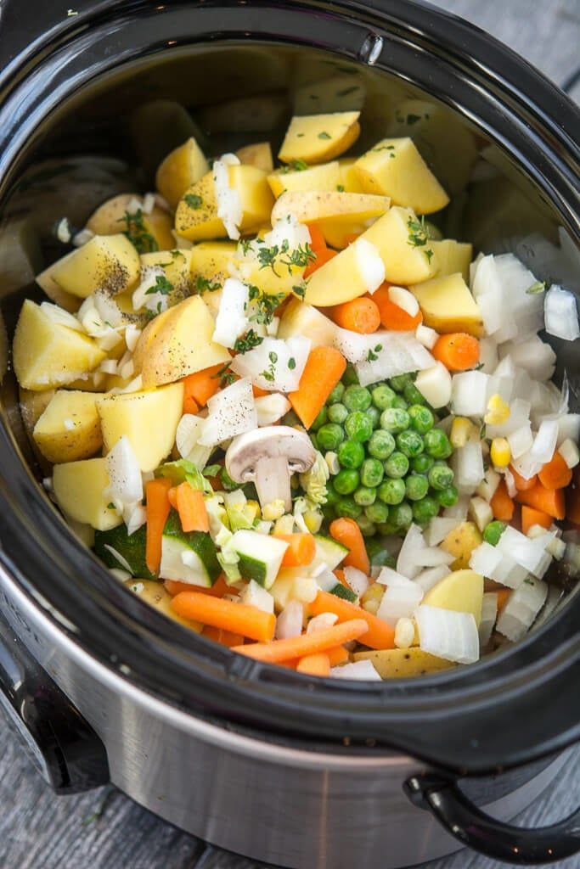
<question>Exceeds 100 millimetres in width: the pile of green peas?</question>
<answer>No</answer>
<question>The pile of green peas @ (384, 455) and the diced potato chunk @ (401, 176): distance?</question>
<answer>About 110 millimetres</answer>
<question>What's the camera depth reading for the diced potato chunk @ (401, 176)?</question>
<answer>About 551 millimetres</answer>
